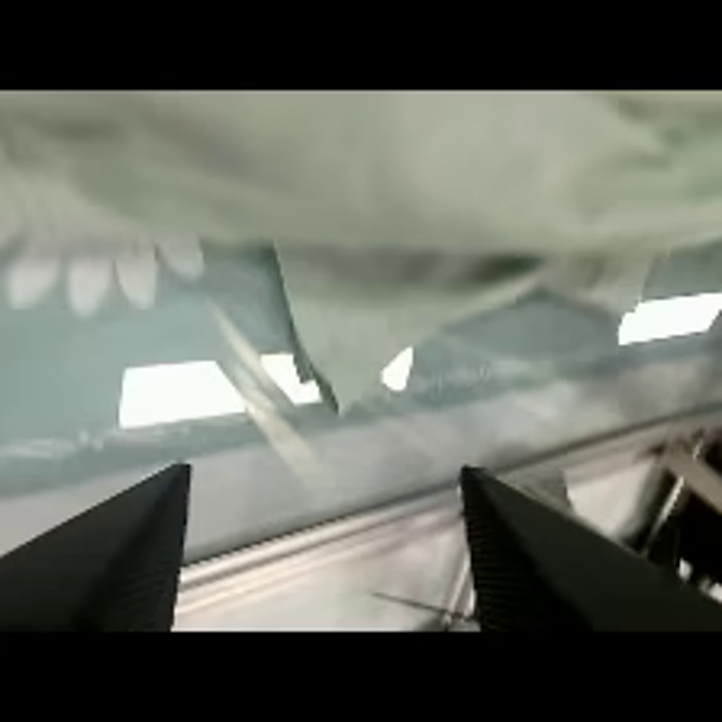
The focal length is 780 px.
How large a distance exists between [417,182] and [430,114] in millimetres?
27

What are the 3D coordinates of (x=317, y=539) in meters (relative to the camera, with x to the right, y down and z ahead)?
(-0.009, 0.082, 0.380)

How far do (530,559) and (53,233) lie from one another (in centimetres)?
19.7

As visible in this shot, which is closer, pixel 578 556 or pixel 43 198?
pixel 578 556

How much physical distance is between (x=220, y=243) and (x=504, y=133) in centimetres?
14.4

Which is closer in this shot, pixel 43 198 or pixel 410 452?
pixel 43 198

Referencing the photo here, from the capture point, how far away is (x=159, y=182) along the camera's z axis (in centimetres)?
25.2

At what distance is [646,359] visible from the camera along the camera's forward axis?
50.9 cm

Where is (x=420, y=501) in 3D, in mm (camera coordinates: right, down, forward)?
(45, 69, 420)

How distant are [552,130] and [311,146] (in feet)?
0.448

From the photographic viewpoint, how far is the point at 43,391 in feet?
0.847

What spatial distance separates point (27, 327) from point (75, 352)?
0.019 meters

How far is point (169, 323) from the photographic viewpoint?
10.88 inches

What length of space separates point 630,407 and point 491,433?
0.146m

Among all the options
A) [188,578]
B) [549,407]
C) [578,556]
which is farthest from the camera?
[549,407]

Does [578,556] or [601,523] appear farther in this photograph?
[601,523]

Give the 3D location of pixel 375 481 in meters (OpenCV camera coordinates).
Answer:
(0.020, 0.055, 0.391)

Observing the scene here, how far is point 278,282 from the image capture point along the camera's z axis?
0.298 m

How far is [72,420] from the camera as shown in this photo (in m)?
0.270

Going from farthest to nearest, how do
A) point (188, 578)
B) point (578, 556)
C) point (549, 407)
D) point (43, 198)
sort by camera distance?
point (549, 407) → point (188, 578) → point (43, 198) → point (578, 556)

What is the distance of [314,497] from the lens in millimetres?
367

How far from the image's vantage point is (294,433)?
1.113 ft

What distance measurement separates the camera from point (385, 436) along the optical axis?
379 millimetres
